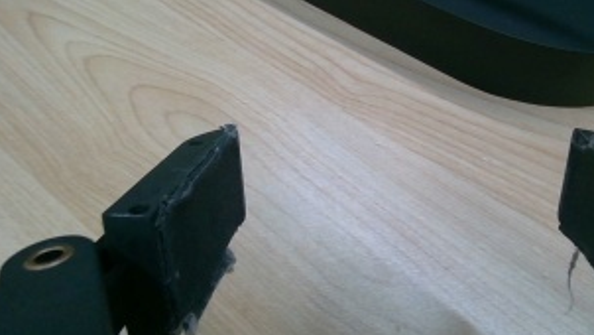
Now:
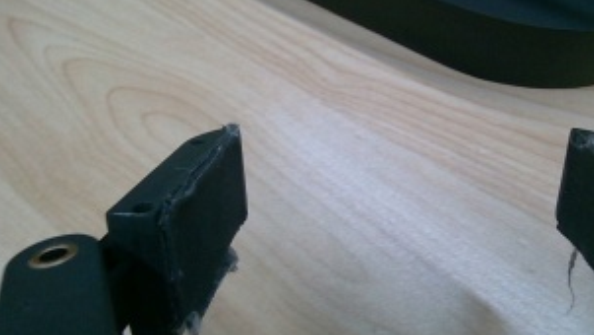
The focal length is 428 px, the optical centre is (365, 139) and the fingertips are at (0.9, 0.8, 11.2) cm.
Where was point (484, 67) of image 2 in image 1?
[496, 84]
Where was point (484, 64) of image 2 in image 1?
[496, 80]
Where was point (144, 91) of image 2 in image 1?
[167, 90]
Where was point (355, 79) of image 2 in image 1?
[372, 89]
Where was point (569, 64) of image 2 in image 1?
[574, 83]
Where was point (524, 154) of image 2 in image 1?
[535, 167]
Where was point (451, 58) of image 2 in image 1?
[464, 73]
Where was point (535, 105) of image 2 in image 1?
[545, 121]
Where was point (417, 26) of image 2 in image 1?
[434, 41]
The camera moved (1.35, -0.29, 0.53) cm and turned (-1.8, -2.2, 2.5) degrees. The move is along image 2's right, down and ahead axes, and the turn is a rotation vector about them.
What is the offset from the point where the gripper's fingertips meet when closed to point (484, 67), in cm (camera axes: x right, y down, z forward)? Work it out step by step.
Match in image 1: (496, 84)
Lens distortion: small
Corrected for the turn = (496, 84) rotated by (1.8, 2.2, -2.5) degrees = (512, 63)
Shift in x = 512 - 484 = 28 px
Pixels from centre = 512 - 365 = 147 px
Depth = (focal length * move right - pixels from centre * move ahead) / shift = (428 * 1.35 - 147 * 0.53) / 28 = (577.8 - 77.91) / 28 = 499.89 / 28 = 17.9 cm
Right of the camera = (x - centre x) * depth / focal length = (484 - 365) * 17.9 / 428 = 5.0 cm
Down from the camera = (y - centre y) * depth / focal length = (67 - 139) * 17.9 / 428 = -3.0 cm
From the fingertips = (right, down, depth) - fingertips = (5.0, -3.0, 17.9) - (0.9, 0.8, 11.2) = (4.1, -3.8, 6.7) cm
Would closing now pinch that exact spot? no
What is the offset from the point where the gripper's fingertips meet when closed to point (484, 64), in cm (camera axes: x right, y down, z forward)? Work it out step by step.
Match in image 1: (496, 80)
Lens distortion: small
Corrected for the turn = (496, 80) rotated by (1.8, 2.2, -2.5) degrees = (512, 59)
Shift in x = 512 - 484 = 28 px
Pixels from centre = 512 - 365 = 147 px
Depth = (focal length * move right - pixels from centre * move ahead) / shift = (428 * 1.35 - 147 * 0.53) / 28 = (577.8 - 77.91) / 28 = 499.89 / 28 = 17.9 cm
Right of the camera = (x - centre x) * depth / focal length = (484 - 365) * 17.9 / 428 = 5.0 cm
Down from the camera = (y - centre y) * depth / focal length = (64 - 139) * 17.9 / 428 = -3.1 cm
From the fingertips = (right, down, depth) - fingertips = (5.0, -3.1, 17.9) - (0.9, 0.8, 11.2) = (4.1, -3.9, 6.7) cm
Would closing now pinch that exact spot? no
